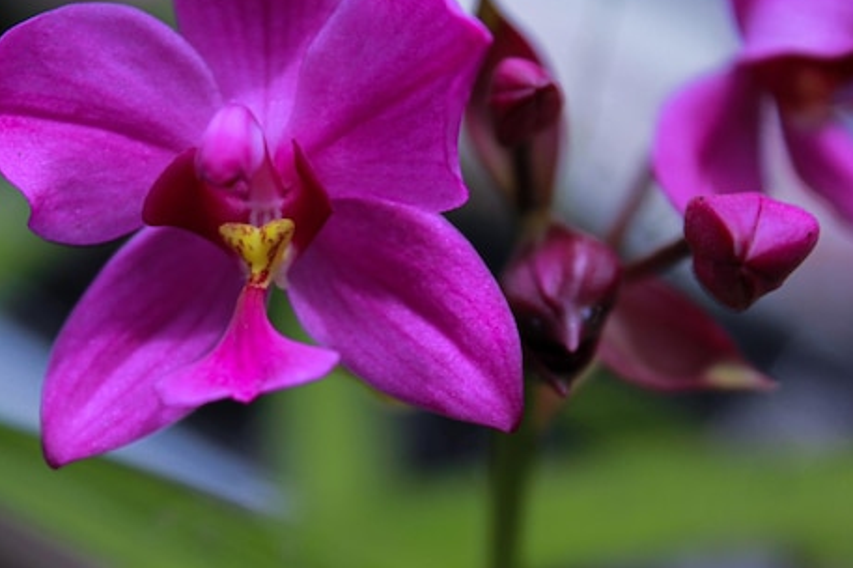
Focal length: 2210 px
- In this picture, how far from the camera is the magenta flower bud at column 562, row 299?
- 15.0cm
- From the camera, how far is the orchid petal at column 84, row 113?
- 15.3cm
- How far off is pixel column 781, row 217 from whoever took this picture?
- 14.4cm
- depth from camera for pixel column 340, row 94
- 15.2cm
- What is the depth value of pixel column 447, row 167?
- 14.6cm
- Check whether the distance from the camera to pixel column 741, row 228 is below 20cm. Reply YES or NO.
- YES
